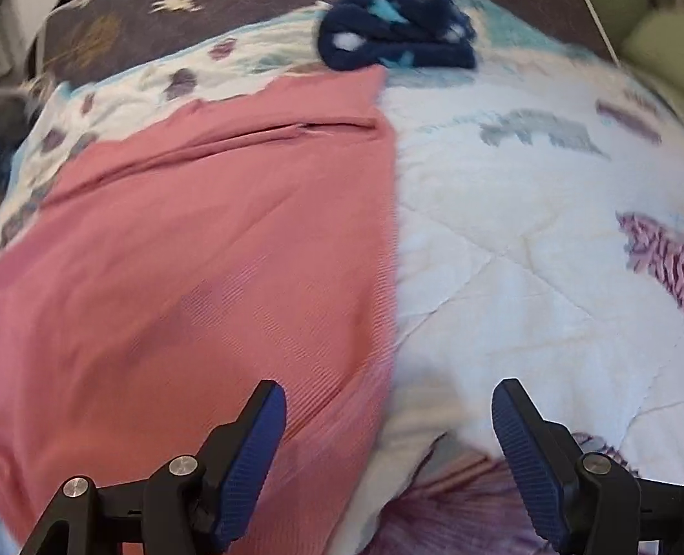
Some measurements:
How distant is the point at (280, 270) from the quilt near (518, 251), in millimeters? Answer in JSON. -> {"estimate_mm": 115}
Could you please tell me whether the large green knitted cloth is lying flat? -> It's pink, not green, and mostly flat.
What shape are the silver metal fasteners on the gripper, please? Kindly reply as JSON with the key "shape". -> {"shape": "round"}
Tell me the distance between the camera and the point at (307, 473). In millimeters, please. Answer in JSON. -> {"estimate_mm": 122}
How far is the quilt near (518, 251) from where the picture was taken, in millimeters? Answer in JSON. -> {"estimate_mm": 178}
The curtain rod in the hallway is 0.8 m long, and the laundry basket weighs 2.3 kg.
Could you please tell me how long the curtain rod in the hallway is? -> 0.8 m
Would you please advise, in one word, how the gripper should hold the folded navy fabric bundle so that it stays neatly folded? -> Gently
